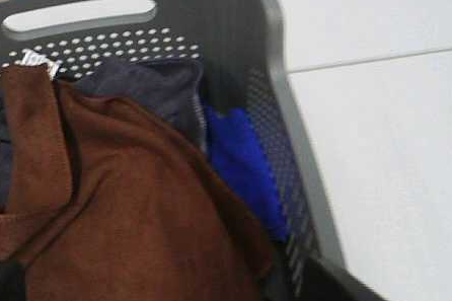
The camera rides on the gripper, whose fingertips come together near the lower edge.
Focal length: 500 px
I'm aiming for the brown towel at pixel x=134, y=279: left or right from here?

I'm going with left.

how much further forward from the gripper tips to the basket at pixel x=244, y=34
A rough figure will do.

About 254 mm, forward only.

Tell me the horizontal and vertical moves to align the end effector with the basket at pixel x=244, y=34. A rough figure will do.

About 62 mm right and 33 mm up.

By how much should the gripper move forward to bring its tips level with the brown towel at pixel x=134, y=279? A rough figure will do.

The brown towel at pixel x=134, y=279 is 178 mm ahead.

